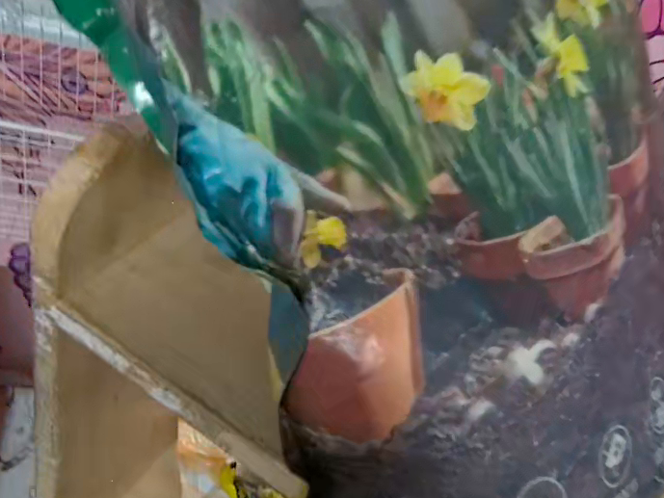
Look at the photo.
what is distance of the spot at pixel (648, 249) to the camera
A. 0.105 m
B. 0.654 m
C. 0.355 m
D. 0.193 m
D

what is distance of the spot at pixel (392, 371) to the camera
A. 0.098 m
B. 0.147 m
B

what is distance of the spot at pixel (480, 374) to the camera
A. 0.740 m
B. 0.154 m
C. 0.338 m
B

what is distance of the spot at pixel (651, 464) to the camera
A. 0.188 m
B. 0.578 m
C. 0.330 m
A

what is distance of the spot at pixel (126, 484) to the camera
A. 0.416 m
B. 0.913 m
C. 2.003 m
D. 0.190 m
A

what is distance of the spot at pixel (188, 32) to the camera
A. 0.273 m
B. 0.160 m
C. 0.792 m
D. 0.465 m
B

